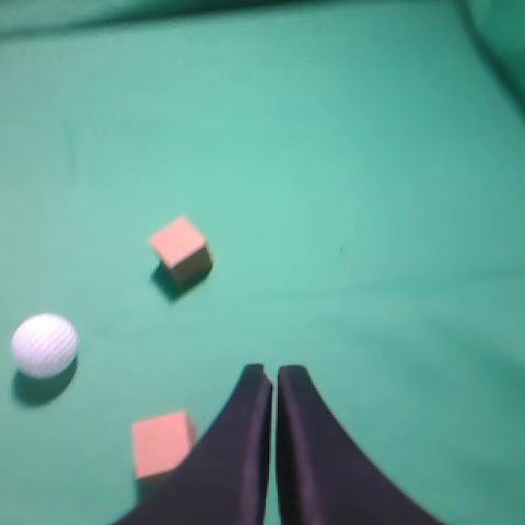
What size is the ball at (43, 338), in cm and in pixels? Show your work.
Real size ≈ 4.0 cm
Endpoints: (36, 316), (55, 376)
Apparent size = √((55 − 36)² + (376 − 316)²) = 63 px
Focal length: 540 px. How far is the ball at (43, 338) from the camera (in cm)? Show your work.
Distance = focal length × real size ÷ apparent size = 540 × 4.0 ÷ 63 = 34.3 cm
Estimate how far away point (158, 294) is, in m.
0.385
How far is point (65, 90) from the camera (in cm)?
52.4
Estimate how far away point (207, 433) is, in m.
0.086
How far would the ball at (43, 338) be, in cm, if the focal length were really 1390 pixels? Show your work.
Distance = focal length × real size ÷ apparent size = 1390 × 4.0 ÷ 63 = 88.3 cm
